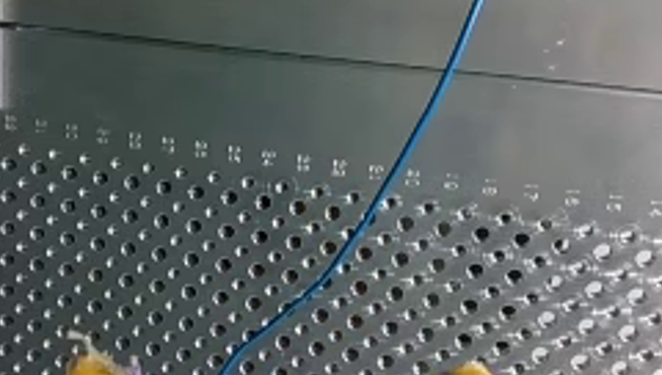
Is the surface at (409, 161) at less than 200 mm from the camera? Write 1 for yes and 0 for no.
0
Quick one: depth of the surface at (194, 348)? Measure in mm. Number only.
485
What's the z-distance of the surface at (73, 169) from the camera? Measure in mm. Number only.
485
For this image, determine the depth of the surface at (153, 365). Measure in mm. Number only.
492
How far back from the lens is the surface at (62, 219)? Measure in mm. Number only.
489
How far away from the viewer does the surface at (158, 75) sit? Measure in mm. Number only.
465
